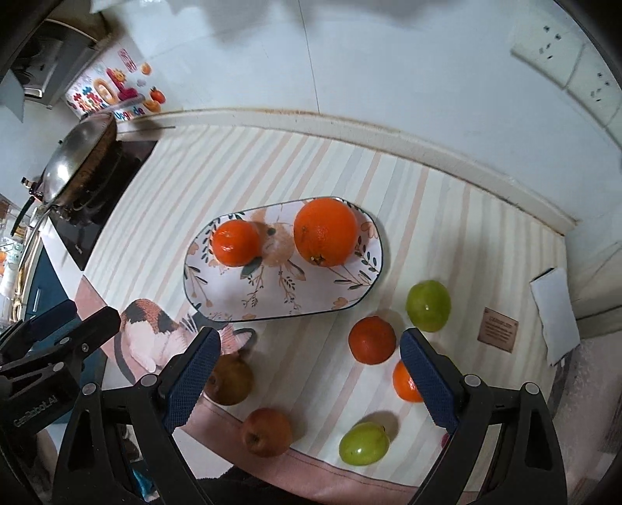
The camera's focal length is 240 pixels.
In the depth comparison of the large orange located at x=325, y=231 and the floral oval plate located at x=280, y=299, the closer one is the large orange.
From the camera, the point at x=266, y=146 is more distant than the small brown tag located at x=498, y=329 by 16 cm.
Out of the point at x=404, y=342 and the point at x=305, y=256, the one further from the camera is the point at x=305, y=256.
